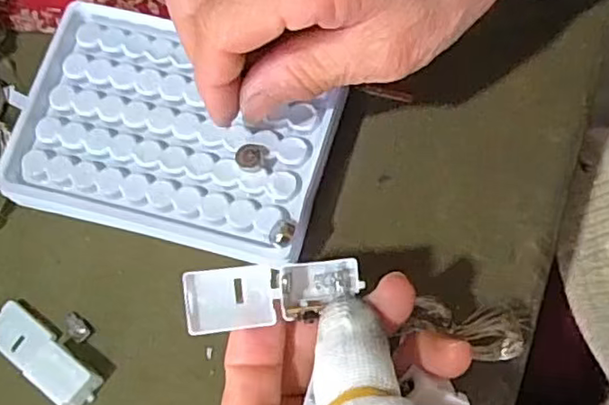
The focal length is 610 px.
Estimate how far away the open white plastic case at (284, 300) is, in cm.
19.4
